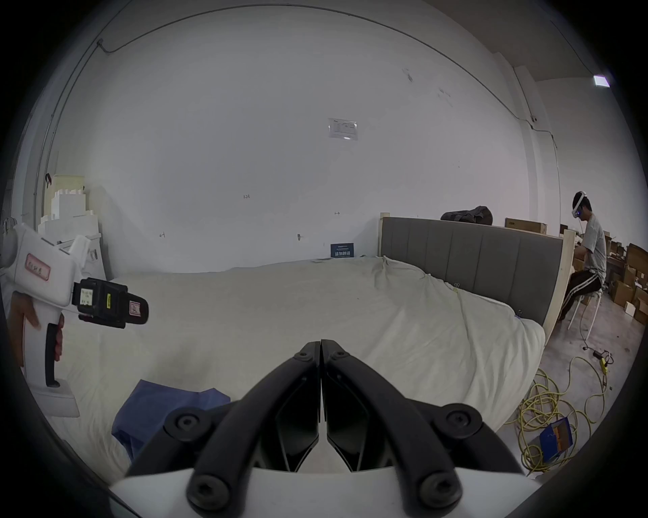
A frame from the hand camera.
Distance of pixel (x=473, y=261) from camera < 0.4 m? Answer in JSON. Answer: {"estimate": false}
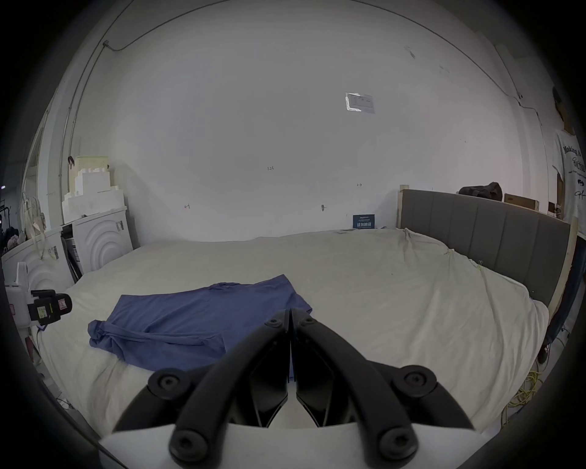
Distance of pixel (x=225, y=180) from camera < 1.8 m? Answer in JSON. Answer: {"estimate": true}
